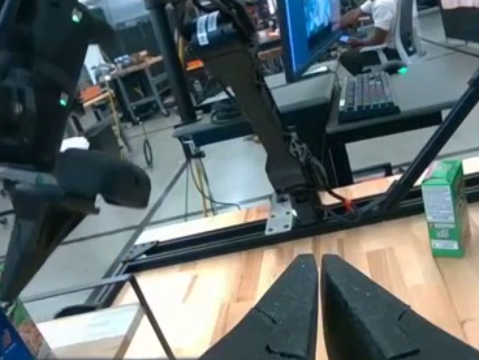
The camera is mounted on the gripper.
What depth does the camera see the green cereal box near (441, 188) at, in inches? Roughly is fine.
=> 22
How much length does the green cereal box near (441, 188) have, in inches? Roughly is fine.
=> 5
